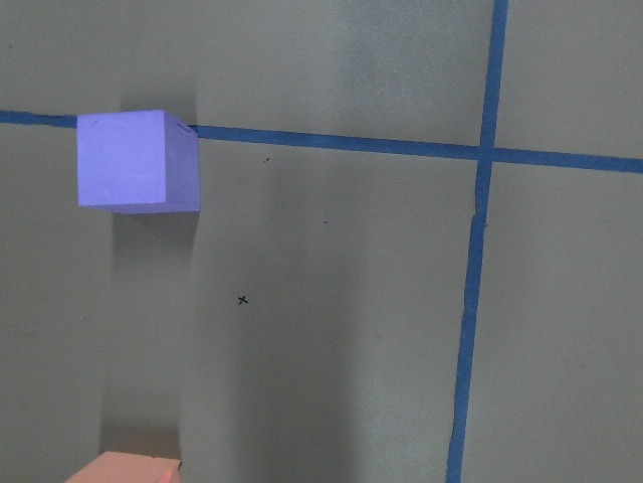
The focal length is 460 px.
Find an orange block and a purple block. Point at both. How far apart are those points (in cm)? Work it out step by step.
Orange block: at (113, 467), depth ≈ 33.2 cm
Purple block: at (139, 155), depth ≈ 29.7 cm
Gap in the image plane ≈ 21.9 cm
Depth gap = 33.2 - 29.7 = 3.5 cm
Straight-line distance = √(gap in the image plane² + depth gap²) = √(21.9² + 3.5²) = 22.2 cm
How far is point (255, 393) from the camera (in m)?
0.346
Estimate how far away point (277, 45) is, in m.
0.352
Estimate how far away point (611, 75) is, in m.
0.328
